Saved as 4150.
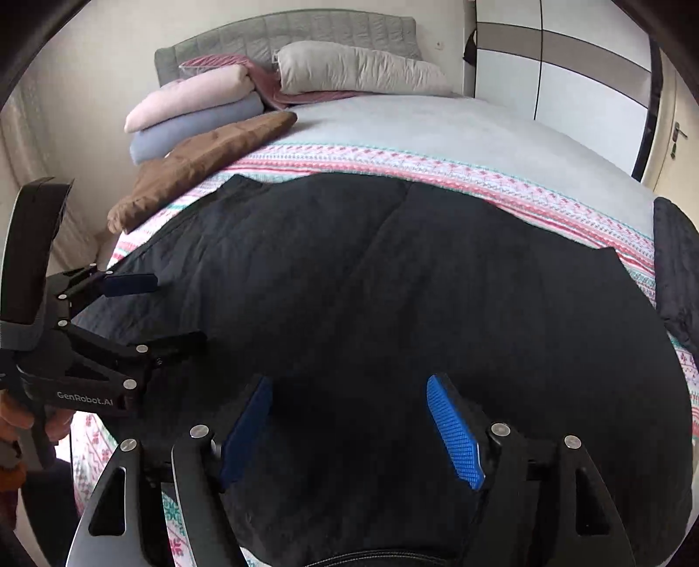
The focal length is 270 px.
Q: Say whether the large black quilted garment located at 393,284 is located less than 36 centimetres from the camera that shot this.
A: yes
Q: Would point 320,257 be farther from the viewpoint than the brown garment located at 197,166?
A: no
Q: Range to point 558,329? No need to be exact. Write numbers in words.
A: fourteen centimetres
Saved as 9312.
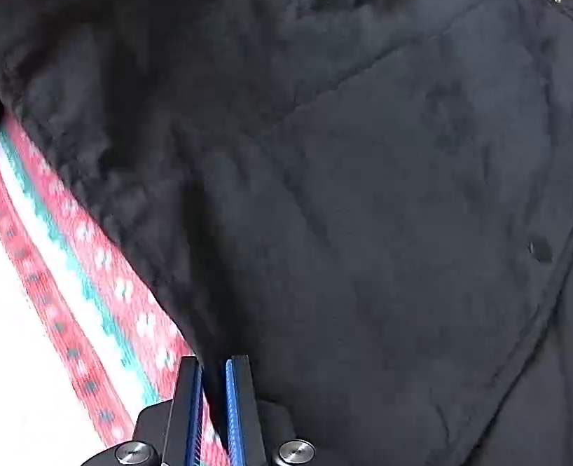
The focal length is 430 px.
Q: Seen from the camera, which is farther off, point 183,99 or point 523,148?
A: point 523,148
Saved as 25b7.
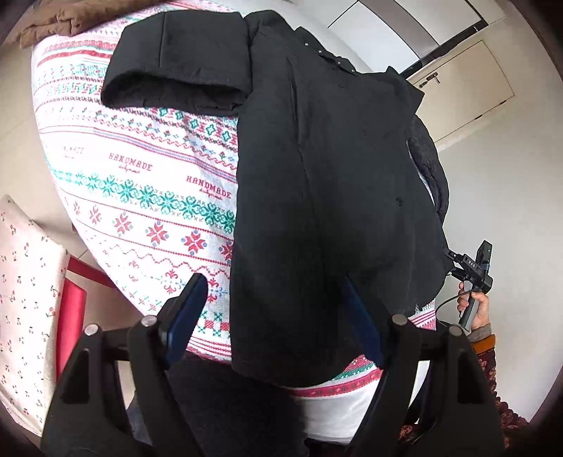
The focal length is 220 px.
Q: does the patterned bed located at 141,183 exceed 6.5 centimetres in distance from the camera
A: yes
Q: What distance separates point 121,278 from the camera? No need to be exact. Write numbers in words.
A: twelve centimetres
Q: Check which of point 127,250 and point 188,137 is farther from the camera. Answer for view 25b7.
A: point 188,137
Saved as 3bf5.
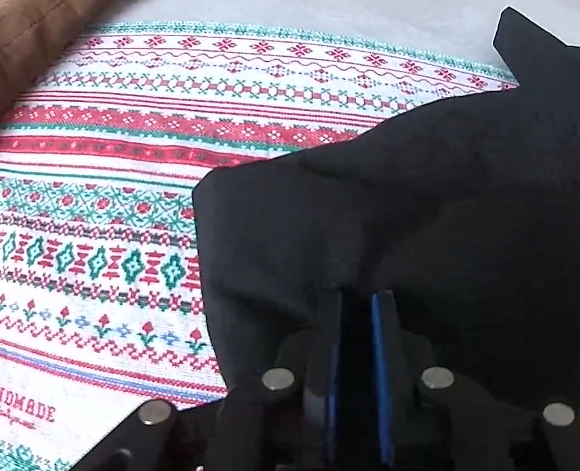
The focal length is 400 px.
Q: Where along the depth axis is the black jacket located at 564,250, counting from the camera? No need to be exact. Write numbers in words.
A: thirteen centimetres
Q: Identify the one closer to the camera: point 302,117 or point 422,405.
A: point 422,405
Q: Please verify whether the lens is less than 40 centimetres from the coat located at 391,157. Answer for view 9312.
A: yes
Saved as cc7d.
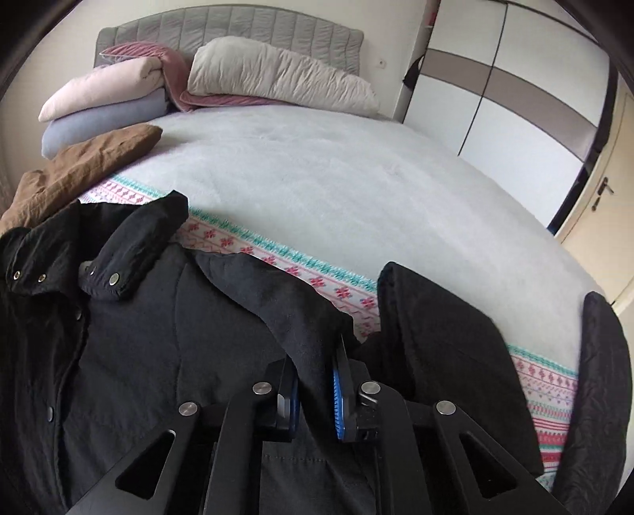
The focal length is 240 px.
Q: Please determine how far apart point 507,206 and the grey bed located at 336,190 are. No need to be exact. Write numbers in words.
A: forty-nine centimetres
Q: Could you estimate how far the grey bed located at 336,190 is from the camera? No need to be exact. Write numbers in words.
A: thirty-two centimetres
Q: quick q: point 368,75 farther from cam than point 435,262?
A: yes
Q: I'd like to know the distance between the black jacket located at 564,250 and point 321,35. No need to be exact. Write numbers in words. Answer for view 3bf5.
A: twenty-three centimetres
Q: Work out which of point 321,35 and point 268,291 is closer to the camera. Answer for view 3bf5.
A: point 268,291
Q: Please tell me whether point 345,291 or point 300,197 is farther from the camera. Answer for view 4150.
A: point 300,197
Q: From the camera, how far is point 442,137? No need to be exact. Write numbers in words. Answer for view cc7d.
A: one hundred forty-eight centimetres
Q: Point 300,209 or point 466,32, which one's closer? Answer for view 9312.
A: point 300,209
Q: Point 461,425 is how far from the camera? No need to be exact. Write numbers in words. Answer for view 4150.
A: eight centimetres
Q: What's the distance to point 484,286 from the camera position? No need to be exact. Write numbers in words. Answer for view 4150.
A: seventeen centimetres
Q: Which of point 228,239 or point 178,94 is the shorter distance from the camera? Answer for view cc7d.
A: point 228,239
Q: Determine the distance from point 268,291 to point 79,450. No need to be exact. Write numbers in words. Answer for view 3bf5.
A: eight centimetres
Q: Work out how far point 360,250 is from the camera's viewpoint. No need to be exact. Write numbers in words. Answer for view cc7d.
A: twenty-four centimetres
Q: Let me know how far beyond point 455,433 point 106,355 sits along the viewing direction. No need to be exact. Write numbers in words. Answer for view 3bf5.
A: seven centimetres
